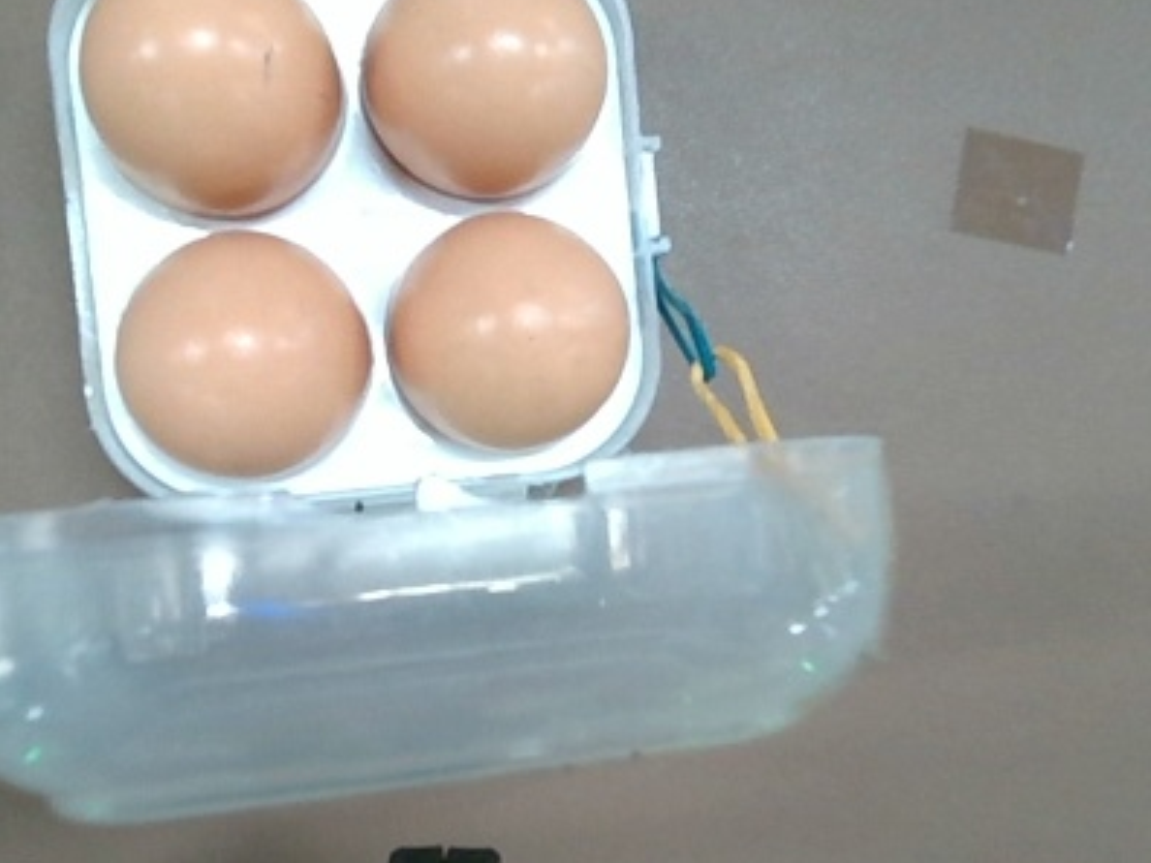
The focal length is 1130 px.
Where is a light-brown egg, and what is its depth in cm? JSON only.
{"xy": [245, 338], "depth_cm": 17.7}
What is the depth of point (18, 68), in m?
0.219
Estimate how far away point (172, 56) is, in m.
0.171
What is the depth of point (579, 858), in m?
0.243
